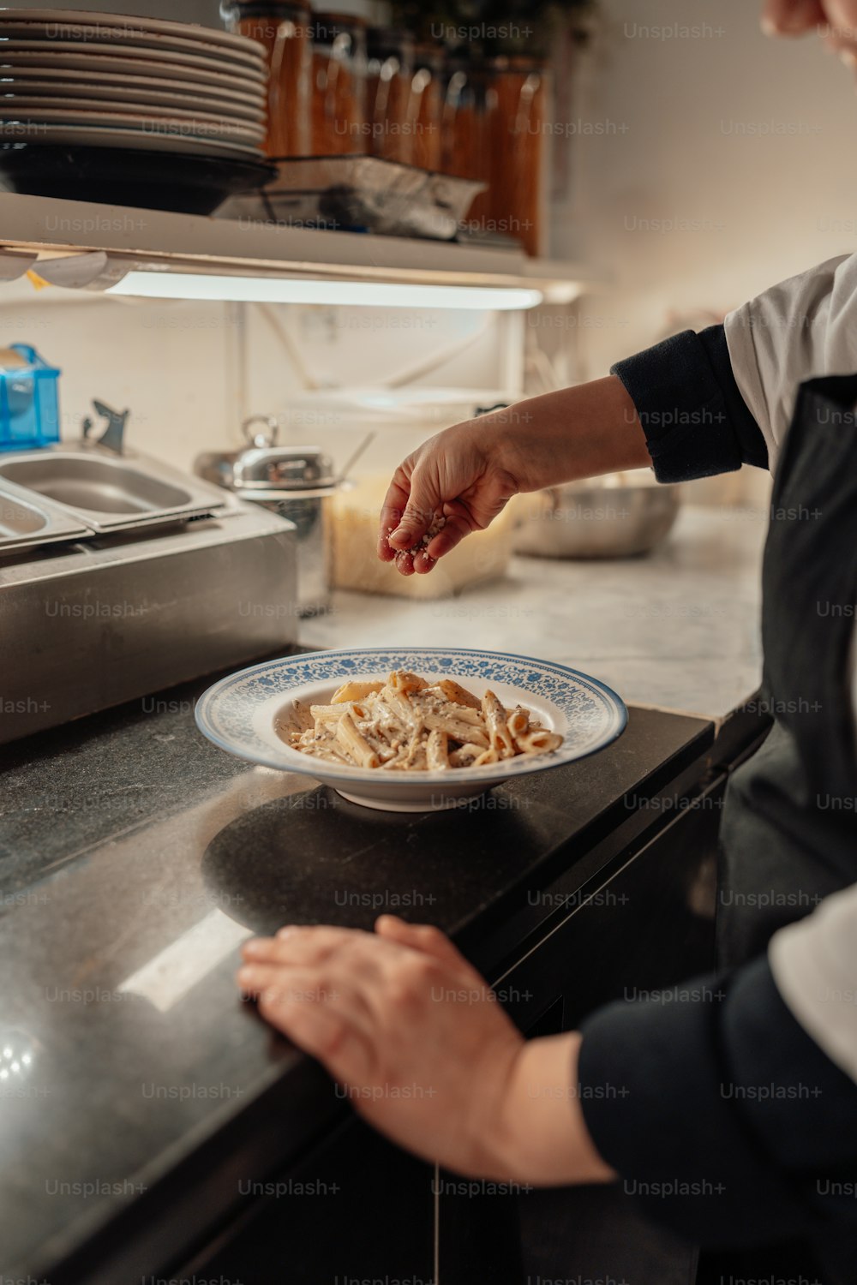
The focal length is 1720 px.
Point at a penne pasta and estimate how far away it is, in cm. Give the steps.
Location: (411, 726)
Endpoints: (275, 724), (560, 737)
Size in pixels = sqrt((560 - 275)**2 + (737 - 724)**2) = 285 px
Actual size ~ 20.6 cm
Depth = focal length * actual size / size in pixels = 1720 * 20.6 / 285 = 124.3 cm
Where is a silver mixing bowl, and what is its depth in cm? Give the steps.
Location: (597, 521)
Endpoints: (517, 532), (679, 508)
Size in pixels = sqrt((679 - 517)**2 + (532 - 508)**2) = 164 px
Actual size ~ 19.8 cm
Depth = focal length * actual size / size in pixels = 1720 * 19.8 / 164 = 207.7 cm
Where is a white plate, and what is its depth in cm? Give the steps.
Location: (408, 791)
Endpoints: (200, 717), (627, 717)
Size in pixels = 627 - 200 = 427 px
Actual size ~ 31.6 cm
Depth = focal length * actual size / size in pixels = 1720 * 31.6 / 427 = 127.3 cm
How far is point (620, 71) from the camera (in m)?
2.508
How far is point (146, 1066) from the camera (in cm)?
99.2
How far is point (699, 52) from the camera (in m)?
2.423
